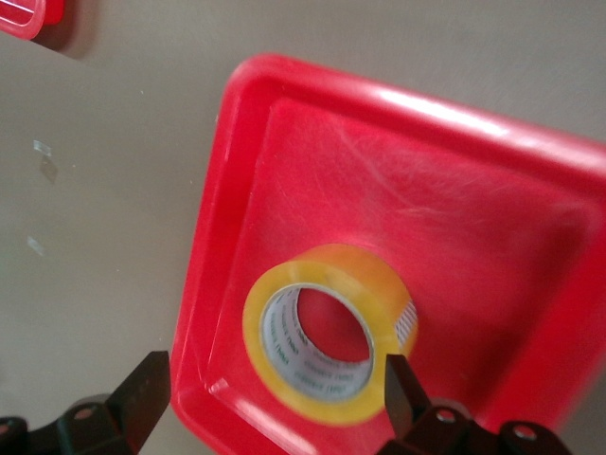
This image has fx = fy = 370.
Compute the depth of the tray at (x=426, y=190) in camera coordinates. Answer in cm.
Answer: ~23.1 centimeters
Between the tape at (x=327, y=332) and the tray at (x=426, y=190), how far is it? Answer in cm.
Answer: ~13.3 centimeters
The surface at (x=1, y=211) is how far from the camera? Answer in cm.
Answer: ~49.5 centimeters
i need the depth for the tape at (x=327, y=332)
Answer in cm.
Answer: ~28.7 centimeters
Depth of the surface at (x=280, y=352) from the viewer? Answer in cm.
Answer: ~26.6 centimeters
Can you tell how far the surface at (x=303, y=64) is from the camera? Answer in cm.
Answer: ~22.4 centimeters
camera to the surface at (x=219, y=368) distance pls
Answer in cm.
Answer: ~35.0 centimeters
